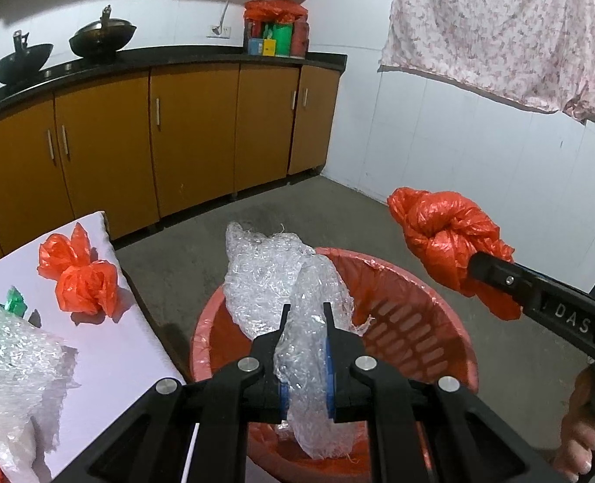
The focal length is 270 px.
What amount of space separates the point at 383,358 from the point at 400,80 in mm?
1424

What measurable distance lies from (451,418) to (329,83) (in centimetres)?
167.8

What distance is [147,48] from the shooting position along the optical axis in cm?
100.5

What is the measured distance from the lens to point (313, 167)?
5.578 ft

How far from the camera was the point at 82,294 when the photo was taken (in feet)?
0.570

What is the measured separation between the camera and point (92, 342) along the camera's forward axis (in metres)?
0.177

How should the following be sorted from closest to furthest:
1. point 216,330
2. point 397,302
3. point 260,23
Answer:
point 216,330 → point 397,302 → point 260,23

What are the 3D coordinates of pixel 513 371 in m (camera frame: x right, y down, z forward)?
(0.797, 0.483, 0.662)

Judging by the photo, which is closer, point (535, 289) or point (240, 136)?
point (535, 289)

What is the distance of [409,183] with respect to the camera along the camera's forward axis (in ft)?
4.646

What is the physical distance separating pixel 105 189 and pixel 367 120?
1.407 meters

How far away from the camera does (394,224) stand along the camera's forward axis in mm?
1405

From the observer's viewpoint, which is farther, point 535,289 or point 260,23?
point 260,23

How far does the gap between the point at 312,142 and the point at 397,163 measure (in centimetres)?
53.0

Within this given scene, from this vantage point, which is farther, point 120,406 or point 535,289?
point 120,406

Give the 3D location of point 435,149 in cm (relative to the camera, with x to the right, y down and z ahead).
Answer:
(72.9, -49.1, 122.8)

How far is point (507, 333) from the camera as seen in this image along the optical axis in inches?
31.91

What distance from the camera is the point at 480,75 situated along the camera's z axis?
2.900ft

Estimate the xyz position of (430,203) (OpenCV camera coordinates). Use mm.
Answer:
(88, -26, 162)

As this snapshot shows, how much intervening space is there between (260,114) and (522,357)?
5.259 ft

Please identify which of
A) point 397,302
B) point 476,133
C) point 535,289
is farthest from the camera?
point 476,133

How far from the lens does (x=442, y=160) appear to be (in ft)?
4.023

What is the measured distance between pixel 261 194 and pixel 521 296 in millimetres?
1457
